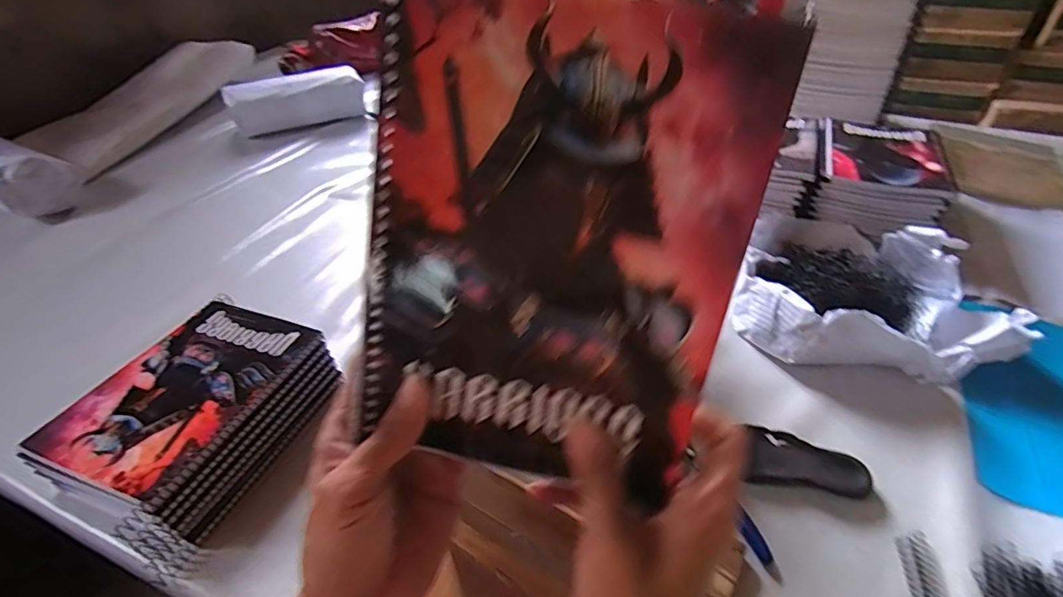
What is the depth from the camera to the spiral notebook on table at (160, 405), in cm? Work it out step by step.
Edges: (83, 482), (297, 324)
True size across the view ≈ 24.4 cm
Size in pixels = √((297 - 83)² + (482 - 324)²) = 266 px
Focal length ≈ 510 px
Distance from the camera = focal length · true size / size in pixels = 510 · 24.4 / 266 = 46.8 cm
